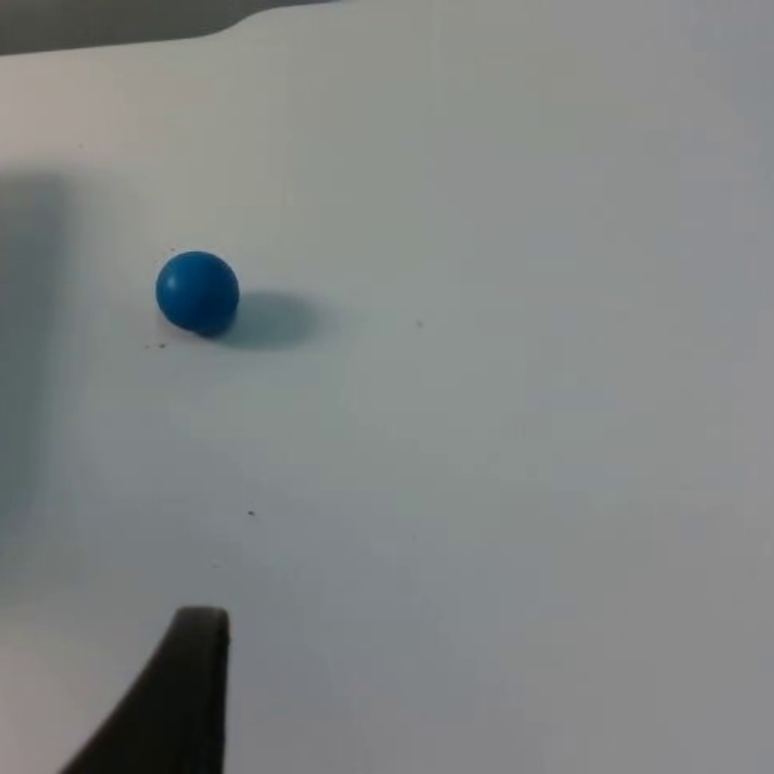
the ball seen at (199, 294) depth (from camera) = 20 inches
